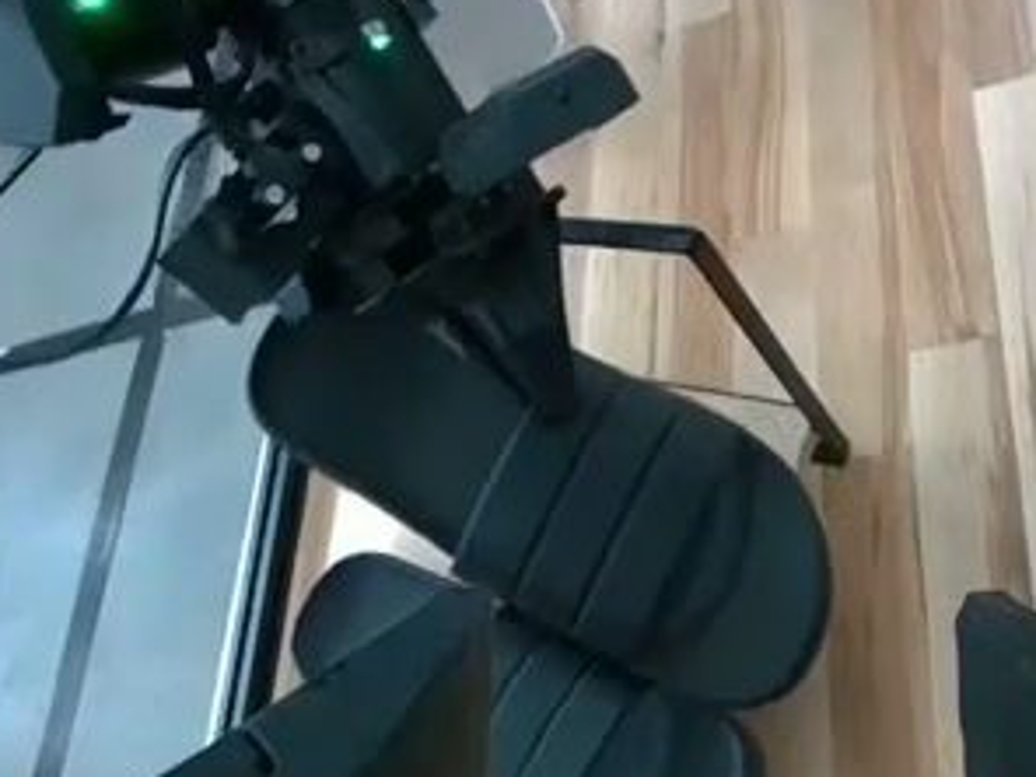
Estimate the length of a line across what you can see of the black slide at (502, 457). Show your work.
True span: about 21.9 cm
Endpoints: (262, 337), (825, 619)
Apparent span = sqrt((825 - 262)^2 + (619 - 337)^2) = 630 px
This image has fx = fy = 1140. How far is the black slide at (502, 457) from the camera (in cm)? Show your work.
Distance from the camera = focal length * true span / apparent span = 1140 * 21.9 / 630 = 39.6 cm
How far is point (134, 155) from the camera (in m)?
2.685
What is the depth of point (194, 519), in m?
2.071
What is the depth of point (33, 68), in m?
0.292
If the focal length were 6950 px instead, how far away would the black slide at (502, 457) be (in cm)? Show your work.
Distance from the camera = focal length * true span / apparent span = 6950 * 21.9 / 630 = 241.6 cm
